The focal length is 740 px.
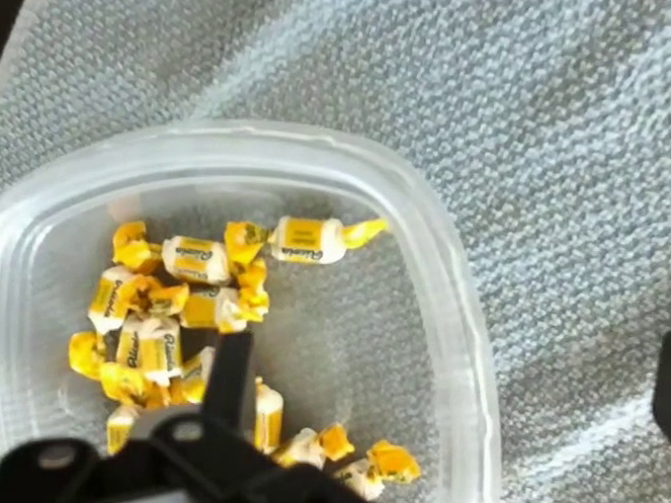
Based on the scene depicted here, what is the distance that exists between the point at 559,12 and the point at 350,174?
8.3 cm

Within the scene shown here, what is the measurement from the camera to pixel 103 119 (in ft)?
0.92

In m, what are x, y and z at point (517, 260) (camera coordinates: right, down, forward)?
(0.058, 0.003, 0.238)

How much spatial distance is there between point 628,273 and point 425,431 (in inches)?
3.25

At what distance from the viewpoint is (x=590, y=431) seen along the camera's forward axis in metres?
0.23

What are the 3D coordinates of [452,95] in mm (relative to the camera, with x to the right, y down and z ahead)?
(37, -49, 240)

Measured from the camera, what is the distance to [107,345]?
274 mm

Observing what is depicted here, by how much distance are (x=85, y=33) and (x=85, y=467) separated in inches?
8.43

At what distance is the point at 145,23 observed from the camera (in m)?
0.27

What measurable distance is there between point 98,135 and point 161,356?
89 millimetres

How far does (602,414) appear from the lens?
0.23 meters

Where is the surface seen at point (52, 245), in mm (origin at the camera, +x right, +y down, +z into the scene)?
(-96, -2, 250)

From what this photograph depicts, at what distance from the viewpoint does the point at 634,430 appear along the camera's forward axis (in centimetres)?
23.1

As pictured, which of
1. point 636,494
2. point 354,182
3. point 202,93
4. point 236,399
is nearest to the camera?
point 236,399

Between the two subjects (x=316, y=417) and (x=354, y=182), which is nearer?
(x=354, y=182)

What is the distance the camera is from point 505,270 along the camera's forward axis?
0.24 m

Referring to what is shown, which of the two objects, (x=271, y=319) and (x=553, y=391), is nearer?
(x=553, y=391)

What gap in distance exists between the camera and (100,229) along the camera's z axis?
26.5 centimetres

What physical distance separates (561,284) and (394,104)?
0.258 ft

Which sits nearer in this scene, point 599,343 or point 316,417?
point 599,343

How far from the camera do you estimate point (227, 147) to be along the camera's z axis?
0.697 ft

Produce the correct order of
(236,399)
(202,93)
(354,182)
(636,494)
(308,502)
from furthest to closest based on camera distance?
(202,93) → (636,494) → (354,182) → (236,399) → (308,502)

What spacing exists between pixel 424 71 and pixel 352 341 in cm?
9.3
